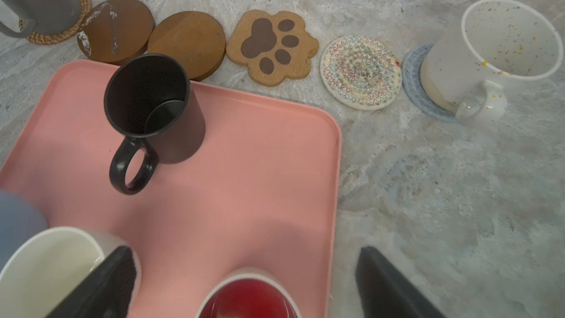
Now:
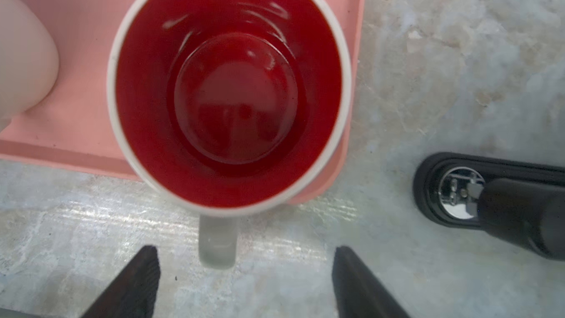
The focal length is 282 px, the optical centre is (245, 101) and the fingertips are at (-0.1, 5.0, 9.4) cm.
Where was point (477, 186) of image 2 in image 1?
out of view
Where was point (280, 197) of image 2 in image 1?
out of view
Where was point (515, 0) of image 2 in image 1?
[433, 261]
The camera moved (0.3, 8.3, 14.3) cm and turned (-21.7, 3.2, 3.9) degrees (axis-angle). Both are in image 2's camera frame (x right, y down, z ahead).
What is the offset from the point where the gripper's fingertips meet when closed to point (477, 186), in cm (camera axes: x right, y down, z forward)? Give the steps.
Match in image 1: out of view, so can't triangulate
Depth ≈ 15.2 cm
Right of the camera ≈ 12.6 cm
Down from the camera ≈ 4.3 cm
Offset = (right, down, depth) − fingertips = (12.6, 4.3, 15.2) − (-0.1, 5.0, 9.4) = (12.7, -0.7, 5.8) cm
Between the fingers? no
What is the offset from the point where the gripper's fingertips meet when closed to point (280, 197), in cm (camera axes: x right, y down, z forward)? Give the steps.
Match in image 1: out of view, so can't triangulate
Depth ≈ 9.2 cm
Right of the camera ≈ 1.1 cm
Down from the camera ≈ 2.9 cm
Offset = (right, down, depth) − fingertips = (1.1, 2.9, 9.2) − (-0.1, 5.0, 9.4) = (1.2, -2.1, -0.2) cm
Between the fingers? no
